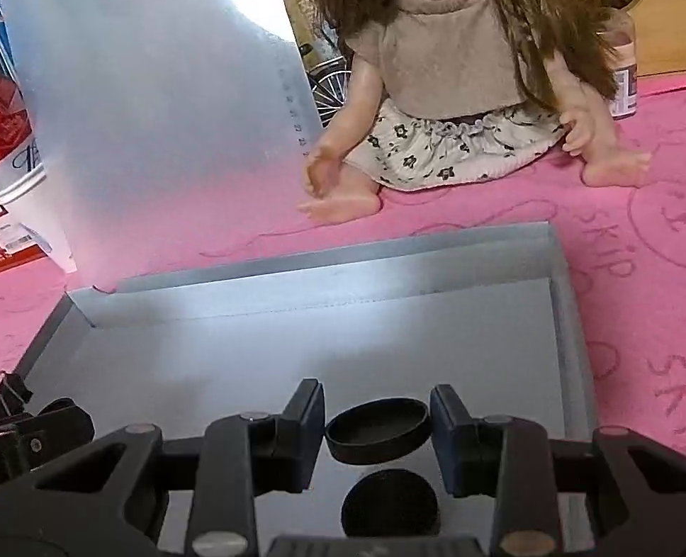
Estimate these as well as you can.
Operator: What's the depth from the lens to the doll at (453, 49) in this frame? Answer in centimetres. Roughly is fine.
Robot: ~29 cm
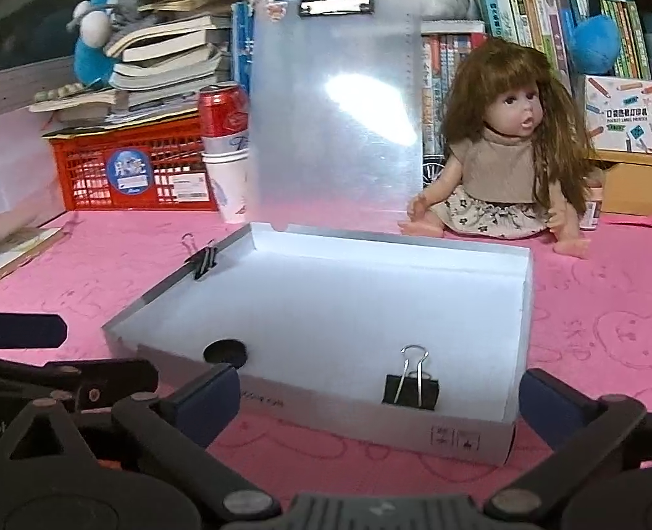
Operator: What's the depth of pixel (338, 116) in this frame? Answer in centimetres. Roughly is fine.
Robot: ~56 cm
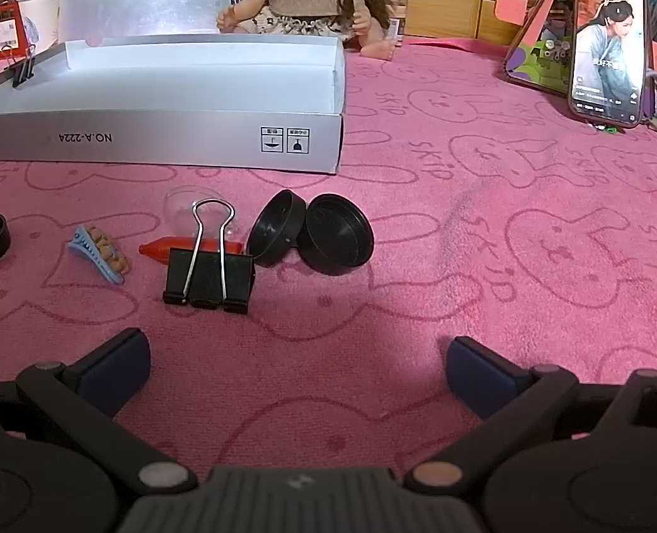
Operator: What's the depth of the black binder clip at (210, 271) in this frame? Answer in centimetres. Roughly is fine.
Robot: ~17 cm
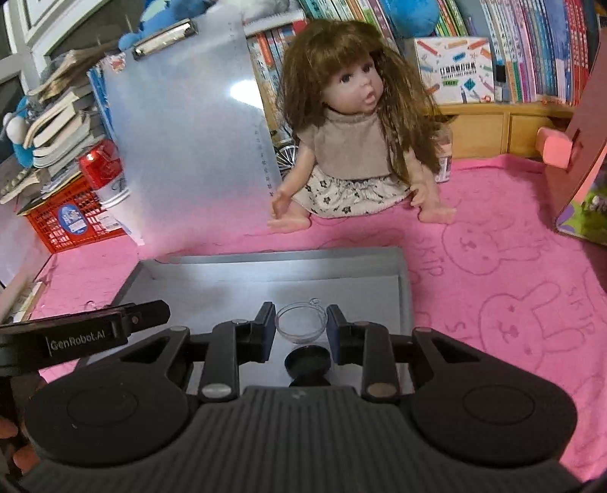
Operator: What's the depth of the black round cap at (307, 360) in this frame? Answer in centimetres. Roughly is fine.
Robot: ~19 cm
